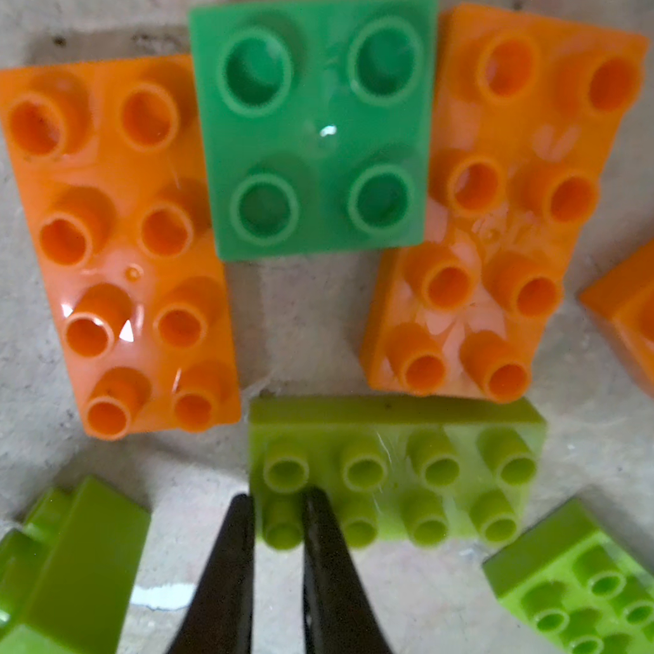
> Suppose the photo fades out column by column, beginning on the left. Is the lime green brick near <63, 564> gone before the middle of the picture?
yes
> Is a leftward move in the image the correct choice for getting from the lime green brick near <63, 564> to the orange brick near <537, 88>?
no
